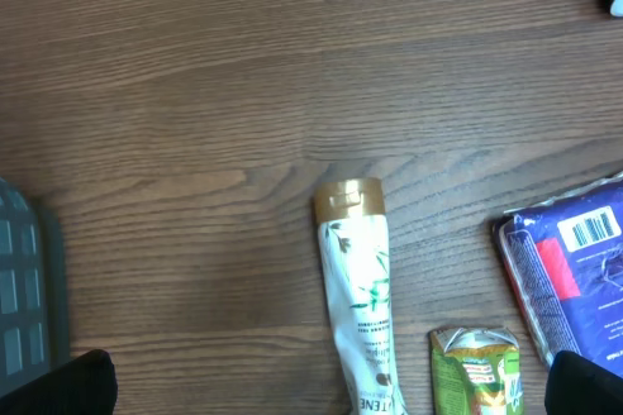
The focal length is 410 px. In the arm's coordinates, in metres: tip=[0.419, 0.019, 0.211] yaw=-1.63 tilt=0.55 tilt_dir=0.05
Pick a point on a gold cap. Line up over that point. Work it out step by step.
Gold cap: pixel (351, 198)
Where the gripper would land: (338, 304)
Error right in the picture ≈ 0.008 m
Error up in the picture ≈ 0.069 m
Picture right, in the arm's axes = (cos(yaw), sin(yaw)) = (cos(-1.63), sin(-1.63)) = (-0.059, -0.998)
Picture up, in the arm's axes = (-sin(yaw), cos(yaw)) = (0.998, -0.059)
Move = error right × picture right + error up × picture up = 0.008 × (-0.059, -0.998) + 0.069 × (0.998, -0.059) = (0.068, -0.012) m
Target = tip + move = (0.419, 0.019) + (0.068, -0.012) = (0.487, 0.007) m
Distance to move = √(0.068² + (-0.012)²) = 0.069 m
Lined up to begin with (within 0.02 m)? 0.069 ≥ 0.02, so no
